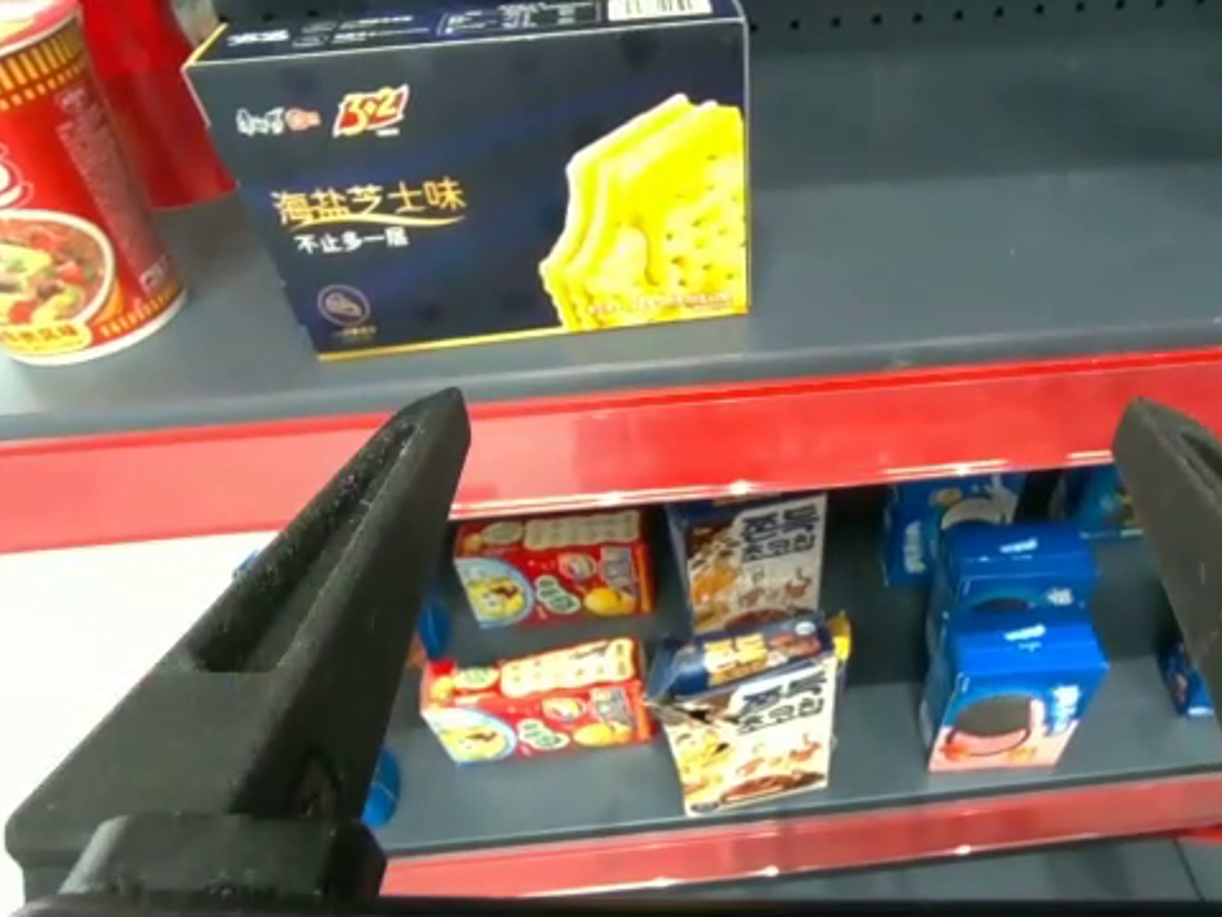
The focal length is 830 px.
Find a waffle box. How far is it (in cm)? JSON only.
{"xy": [484, 154], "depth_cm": 25.3}
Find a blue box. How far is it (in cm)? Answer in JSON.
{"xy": [1017, 673], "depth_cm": 51.7}
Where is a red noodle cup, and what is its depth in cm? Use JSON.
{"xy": [39, 250], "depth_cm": 27.5}
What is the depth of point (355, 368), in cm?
29.7
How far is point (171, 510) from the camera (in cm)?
30.2
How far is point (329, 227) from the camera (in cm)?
26.4
